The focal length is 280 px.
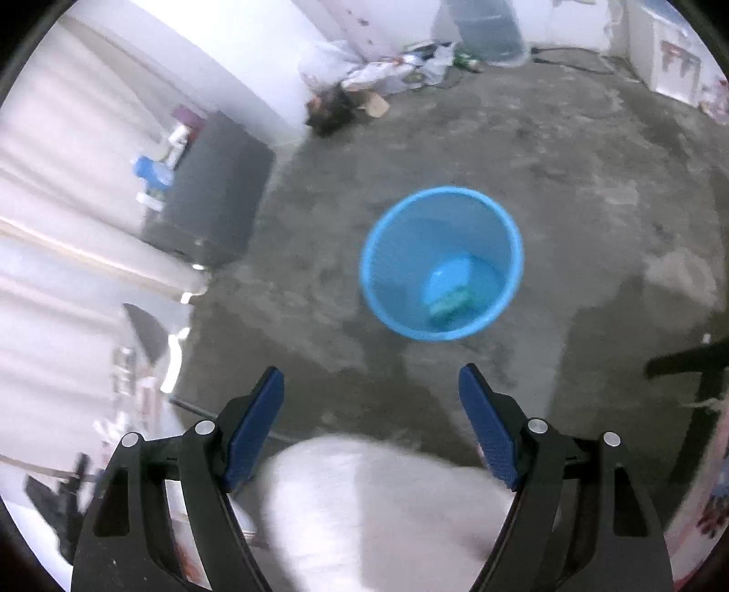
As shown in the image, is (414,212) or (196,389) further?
(196,389)

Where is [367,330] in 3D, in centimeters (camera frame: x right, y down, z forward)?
(-0.9, 6.0, 65.4)

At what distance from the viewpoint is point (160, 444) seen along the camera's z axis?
2.58 inches

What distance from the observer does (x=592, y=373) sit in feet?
1.285

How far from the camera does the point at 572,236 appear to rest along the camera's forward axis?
18.32 inches

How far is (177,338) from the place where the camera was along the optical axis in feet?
3.694

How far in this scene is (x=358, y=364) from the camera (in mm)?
642

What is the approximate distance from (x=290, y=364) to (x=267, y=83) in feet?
3.737

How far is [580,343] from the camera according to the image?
1.372 feet

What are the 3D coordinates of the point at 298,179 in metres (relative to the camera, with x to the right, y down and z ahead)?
(-0.269, -0.467, 0.954)

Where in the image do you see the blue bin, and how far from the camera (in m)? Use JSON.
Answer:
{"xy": [440, 264], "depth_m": 0.554}

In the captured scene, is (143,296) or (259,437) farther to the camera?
(143,296)

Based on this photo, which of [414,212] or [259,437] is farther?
[414,212]

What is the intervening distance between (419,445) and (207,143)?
1246 mm

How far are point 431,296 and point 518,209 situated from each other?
0.281 metres

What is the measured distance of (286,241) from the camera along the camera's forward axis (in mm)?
884

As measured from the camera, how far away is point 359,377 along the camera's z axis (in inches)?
24.89

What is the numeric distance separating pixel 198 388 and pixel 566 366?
1.223m
